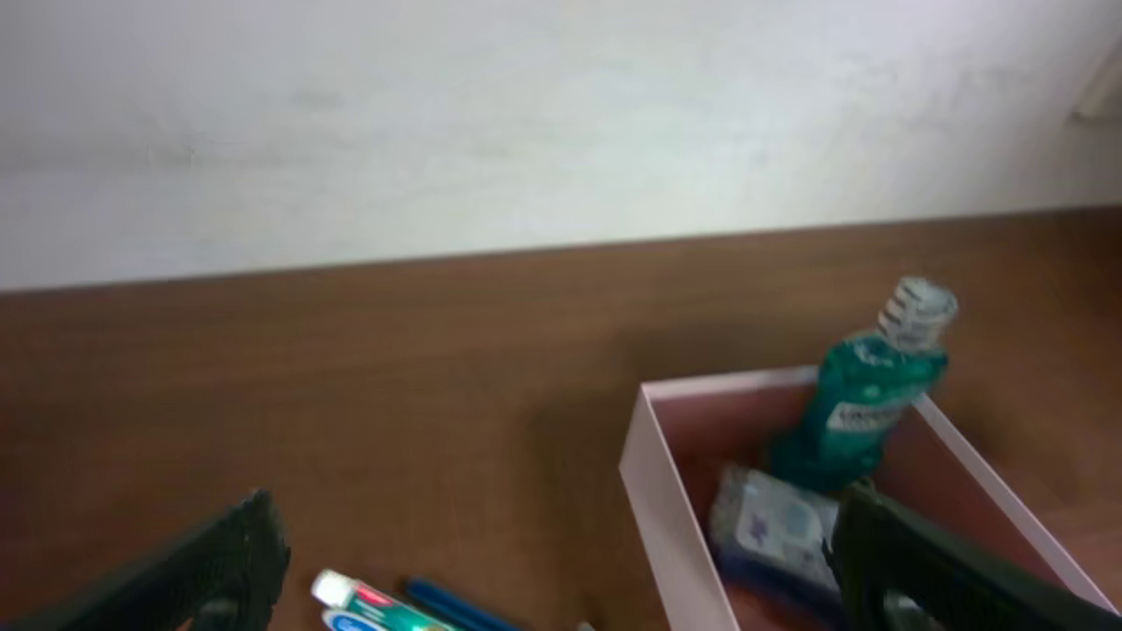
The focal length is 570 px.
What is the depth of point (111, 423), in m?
0.421
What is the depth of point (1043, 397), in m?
0.519
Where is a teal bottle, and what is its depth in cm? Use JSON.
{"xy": [886, 365], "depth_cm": 33.5}
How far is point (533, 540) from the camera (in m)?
0.379
